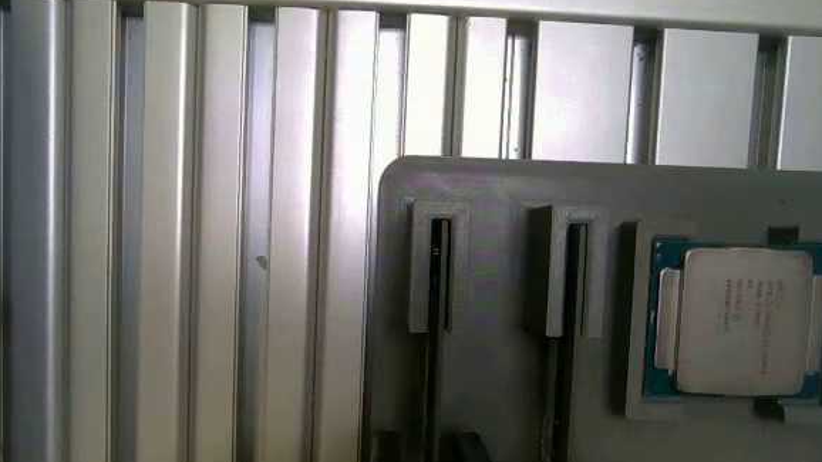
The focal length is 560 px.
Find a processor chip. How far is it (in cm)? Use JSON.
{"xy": [745, 296], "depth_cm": 15.7}
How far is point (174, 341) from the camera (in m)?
0.179
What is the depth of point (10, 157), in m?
0.175
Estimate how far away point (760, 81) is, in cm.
17.8
